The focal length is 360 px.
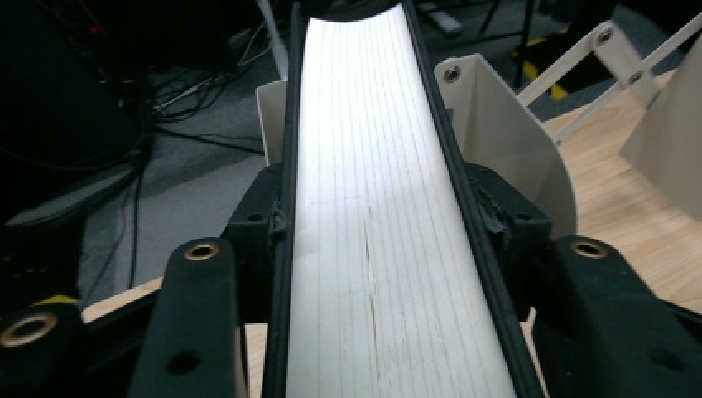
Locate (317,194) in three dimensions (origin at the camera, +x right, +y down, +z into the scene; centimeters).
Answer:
(-0.8, -0.1, 9.0)

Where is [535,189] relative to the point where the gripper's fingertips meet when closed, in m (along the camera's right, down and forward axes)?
(0.078, -0.007, 0.059)

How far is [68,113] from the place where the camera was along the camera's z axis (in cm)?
115.2

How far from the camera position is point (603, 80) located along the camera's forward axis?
1308 millimetres

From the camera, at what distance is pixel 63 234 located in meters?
1.19

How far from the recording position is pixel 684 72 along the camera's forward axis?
0.23 metres

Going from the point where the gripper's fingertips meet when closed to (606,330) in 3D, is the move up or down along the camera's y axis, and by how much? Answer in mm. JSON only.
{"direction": "down", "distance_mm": 17}

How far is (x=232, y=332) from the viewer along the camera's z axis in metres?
0.05

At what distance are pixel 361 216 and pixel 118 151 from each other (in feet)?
4.92

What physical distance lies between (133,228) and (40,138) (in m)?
0.41

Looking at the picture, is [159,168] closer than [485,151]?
No

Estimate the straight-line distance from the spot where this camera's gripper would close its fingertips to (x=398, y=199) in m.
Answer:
0.02

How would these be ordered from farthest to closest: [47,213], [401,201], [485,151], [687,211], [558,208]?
[47,213] → [687,211] → [485,151] → [558,208] → [401,201]

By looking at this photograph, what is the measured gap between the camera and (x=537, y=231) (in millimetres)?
74

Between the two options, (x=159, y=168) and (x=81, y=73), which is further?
(x=159, y=168)

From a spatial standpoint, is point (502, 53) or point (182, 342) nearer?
point (182, 342)

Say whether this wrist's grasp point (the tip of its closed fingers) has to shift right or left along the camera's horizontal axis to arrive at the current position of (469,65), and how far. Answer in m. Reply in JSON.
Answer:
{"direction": "right", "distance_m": 0.054}

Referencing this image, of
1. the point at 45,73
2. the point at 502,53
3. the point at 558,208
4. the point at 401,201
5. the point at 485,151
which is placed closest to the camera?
the point at 401,201

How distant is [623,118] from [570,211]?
281 mm

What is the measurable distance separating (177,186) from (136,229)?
199mm

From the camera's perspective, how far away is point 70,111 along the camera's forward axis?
1149mm

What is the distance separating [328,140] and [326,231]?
0.03 meters

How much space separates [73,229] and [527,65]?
177.3 cm

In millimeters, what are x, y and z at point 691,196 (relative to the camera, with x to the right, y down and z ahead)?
(243, -2, 255)

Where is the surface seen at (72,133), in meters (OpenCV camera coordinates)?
(-0.934, -0.221, 1.194)

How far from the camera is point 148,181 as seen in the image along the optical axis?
4.339ft

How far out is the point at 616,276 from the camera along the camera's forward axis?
0.06m
